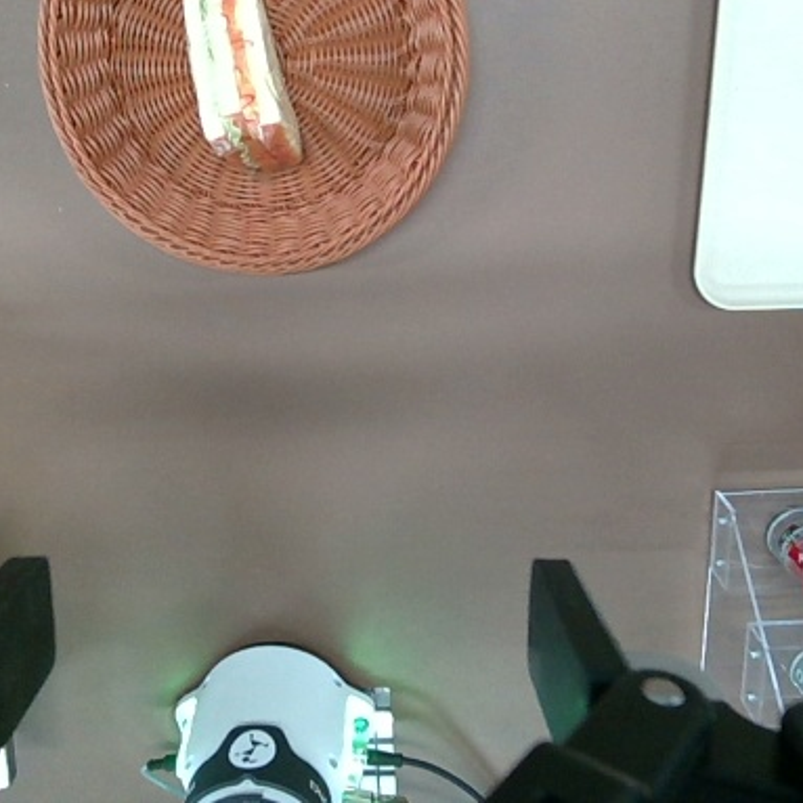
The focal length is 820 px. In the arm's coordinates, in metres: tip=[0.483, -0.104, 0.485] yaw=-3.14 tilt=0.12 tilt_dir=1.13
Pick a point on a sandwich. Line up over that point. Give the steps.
Sandwich: at (248, 116)
Going straight down, the gripper lands at: (367, 219)
Error right in the image ≈ -0.074 m
Error up in the image ≈ 0.075 m
Image right, in the arm's axes = (cos(yaw), sin(yaw)) = (cos(-3.14), sin(-3.14)) = (-1.000, -0.002)
Image up, in the arm's axes = (-sin(yaw), cos(yaw)) = (0.002, -1.000)
Move = error right * image right + error up * image up = -0.074 * (-1.000, -0.002) + 0.075 * (0.002, -1.000) = (0.074, -0.075) m
Goal = tip + move = (0.483, -0.104) + (0.074, -0.075) = (0.557, -0.179) m
Length of the move = sqrt(0.074^2 + (-0.075)^2) = 0.105 m
Lined up before moving (within 0.02 m)? 0.105 >= 0.02, so no
